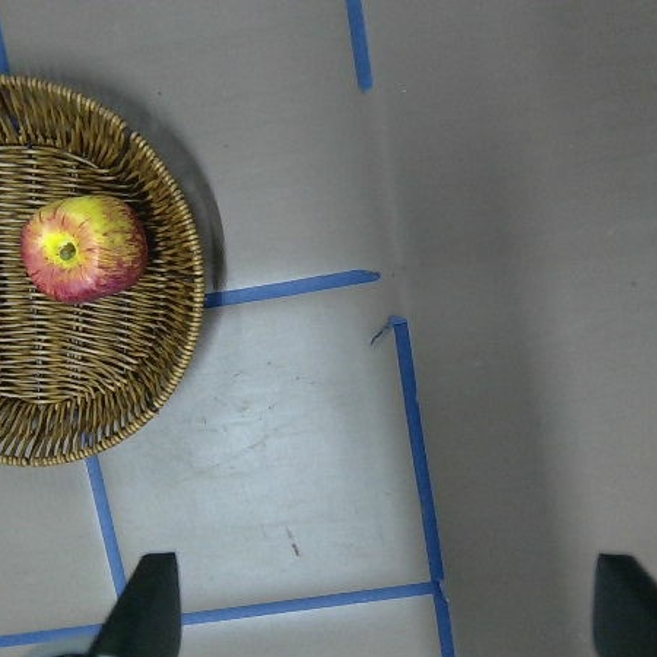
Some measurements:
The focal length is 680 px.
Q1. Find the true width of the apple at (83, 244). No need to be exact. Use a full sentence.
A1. Measured across, the apple at (83, 244) comes to 3in.

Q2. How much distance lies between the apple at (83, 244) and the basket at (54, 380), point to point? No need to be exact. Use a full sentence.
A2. A string stretched from the apple at (83, 244) to the basket at (54, 380) would measure 5in.

